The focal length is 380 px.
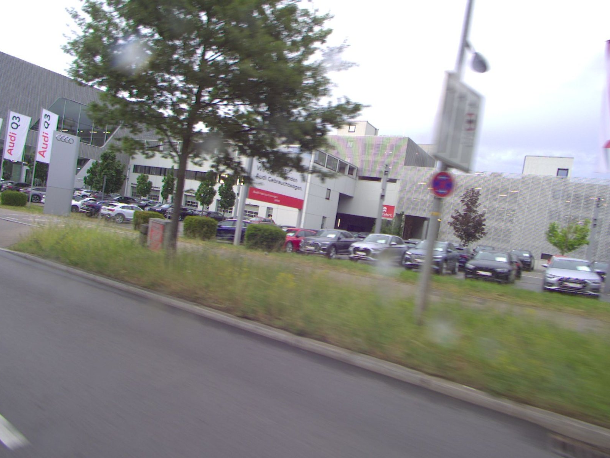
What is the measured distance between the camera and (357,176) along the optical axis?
65.8 meters

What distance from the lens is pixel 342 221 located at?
79177 millimetres

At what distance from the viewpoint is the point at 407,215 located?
218ft

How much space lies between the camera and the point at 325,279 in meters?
7.81

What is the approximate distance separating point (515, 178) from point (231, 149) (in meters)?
53.0

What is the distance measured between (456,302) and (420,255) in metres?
10.3

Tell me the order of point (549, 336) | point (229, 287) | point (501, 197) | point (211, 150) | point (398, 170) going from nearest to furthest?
point (549, 336) → point (229, 287) → point (211, 150) → point (501, 197) → point (398, 170)

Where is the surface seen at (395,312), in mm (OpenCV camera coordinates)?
(1559, 1368, 6364)

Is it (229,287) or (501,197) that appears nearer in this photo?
(229,287)

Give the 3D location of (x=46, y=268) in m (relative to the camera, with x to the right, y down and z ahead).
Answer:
(-6.01, 0.88, 9.00)

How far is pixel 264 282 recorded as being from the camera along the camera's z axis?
7402mm

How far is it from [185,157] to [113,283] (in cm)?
326

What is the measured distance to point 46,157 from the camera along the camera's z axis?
31.4 meters

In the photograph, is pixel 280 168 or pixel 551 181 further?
pixel 551 181

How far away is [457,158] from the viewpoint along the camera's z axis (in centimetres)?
582

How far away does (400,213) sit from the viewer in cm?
5912

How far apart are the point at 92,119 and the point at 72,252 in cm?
339

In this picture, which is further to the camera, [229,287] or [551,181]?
[551,181]

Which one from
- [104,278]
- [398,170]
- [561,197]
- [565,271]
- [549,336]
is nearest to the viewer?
[549,336]

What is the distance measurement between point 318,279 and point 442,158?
3391 millimetres

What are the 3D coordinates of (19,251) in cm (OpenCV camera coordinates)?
(-788, 60, 1074)

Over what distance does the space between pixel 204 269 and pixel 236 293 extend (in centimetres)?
191

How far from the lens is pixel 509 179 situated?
172ft
